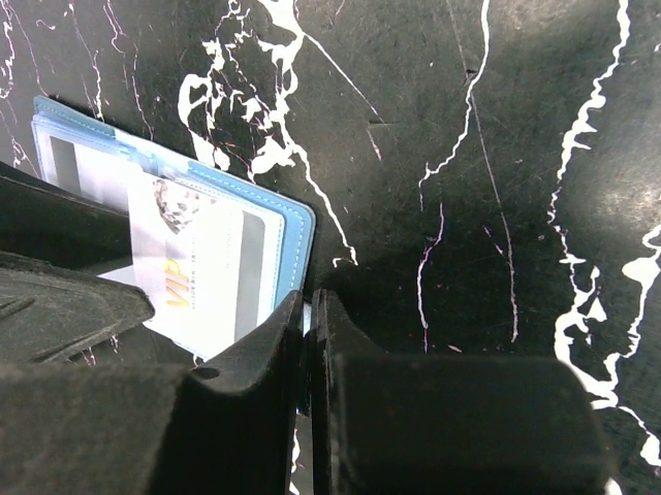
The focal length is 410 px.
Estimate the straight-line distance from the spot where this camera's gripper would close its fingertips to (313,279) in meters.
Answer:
0.007

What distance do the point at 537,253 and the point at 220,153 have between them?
0.11m

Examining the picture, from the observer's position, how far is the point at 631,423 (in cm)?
11.5

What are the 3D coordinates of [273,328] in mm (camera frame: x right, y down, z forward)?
(-15, 20, 105)

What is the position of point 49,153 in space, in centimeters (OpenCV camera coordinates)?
(-14.1, -4.9, 20.0)

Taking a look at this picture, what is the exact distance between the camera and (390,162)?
119 mm

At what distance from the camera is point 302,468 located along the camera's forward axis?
209 mm

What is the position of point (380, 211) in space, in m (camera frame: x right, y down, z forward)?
(0.015, -0.012, 0.128)

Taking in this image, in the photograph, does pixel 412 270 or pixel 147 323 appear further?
pixel 147 323

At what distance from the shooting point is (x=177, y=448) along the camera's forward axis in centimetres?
3.5

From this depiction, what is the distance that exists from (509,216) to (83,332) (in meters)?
0.14

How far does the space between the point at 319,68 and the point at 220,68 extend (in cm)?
3.9

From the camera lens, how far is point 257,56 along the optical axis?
127 mm

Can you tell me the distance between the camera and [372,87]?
11.3cm

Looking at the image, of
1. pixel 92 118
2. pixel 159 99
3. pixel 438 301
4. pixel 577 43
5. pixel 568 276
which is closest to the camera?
pixel 577 43

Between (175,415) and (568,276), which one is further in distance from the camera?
(568,276)

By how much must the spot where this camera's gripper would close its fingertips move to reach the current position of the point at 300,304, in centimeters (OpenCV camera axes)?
(-0.2, 0.1, -1.3)

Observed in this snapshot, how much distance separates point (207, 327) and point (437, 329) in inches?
4.07

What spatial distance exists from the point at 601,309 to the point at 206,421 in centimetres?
10.6

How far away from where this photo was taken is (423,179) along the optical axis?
0.12 meters

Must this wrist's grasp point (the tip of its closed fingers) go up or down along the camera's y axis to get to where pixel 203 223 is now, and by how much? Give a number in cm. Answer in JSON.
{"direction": "up", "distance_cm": 2.8}

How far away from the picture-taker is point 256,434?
0.06 meters

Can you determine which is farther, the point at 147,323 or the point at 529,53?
the point at 147,323

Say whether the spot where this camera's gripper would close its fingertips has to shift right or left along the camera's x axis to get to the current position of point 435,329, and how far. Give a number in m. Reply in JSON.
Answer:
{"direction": "right", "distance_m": 0.043}

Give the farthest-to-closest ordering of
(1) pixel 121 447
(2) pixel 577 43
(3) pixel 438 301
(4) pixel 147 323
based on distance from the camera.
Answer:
(4) pixel 147 323 > (3) pixel 438 301 > (2) pixel 577 43 > (1) pixel 121 447

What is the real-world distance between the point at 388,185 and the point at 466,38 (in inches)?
1.70

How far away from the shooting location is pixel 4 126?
22.3 centimetres
